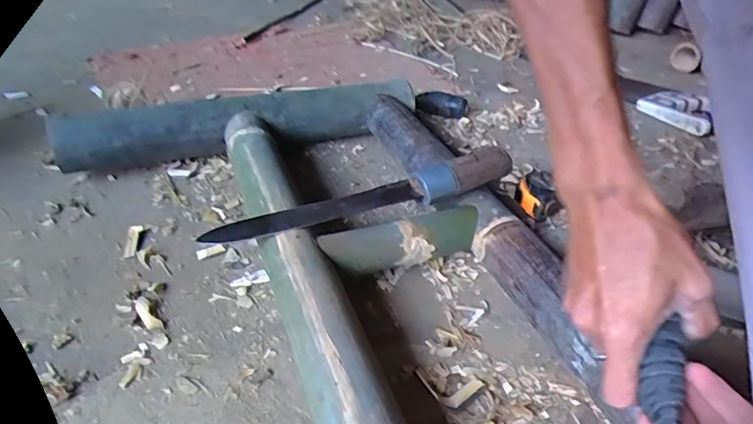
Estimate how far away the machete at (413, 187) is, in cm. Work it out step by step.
Endpoints: (209, 243), (509, 154)
Actual size ≈ 30.7 cm
Apparent size = √((509 - 209)² + (243 - 154)²) = 313 px
Focal length ≈ 520 px
Distance = focal length · actual size / apparent size = 520 · 30.7 / 313 = 51.0 cm
